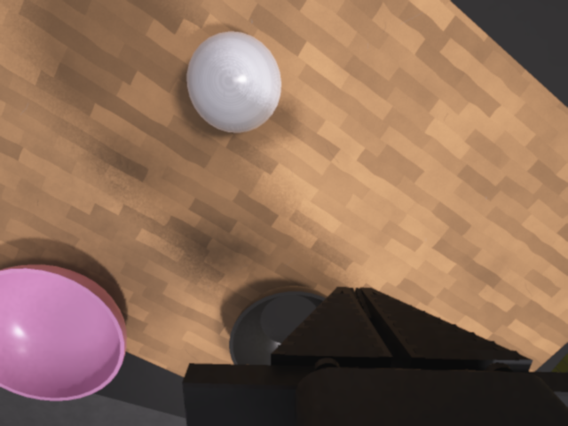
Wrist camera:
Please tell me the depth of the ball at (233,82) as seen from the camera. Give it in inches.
Approx. 6.4 in
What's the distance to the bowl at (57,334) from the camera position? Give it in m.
Approx. 0.270 m
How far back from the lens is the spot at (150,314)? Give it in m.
Approx. 0.273 m
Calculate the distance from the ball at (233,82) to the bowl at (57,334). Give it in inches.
Approx. 10.5 in
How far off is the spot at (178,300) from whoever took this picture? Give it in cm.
Approx. 26.9 cm
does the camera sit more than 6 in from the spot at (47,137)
Yes
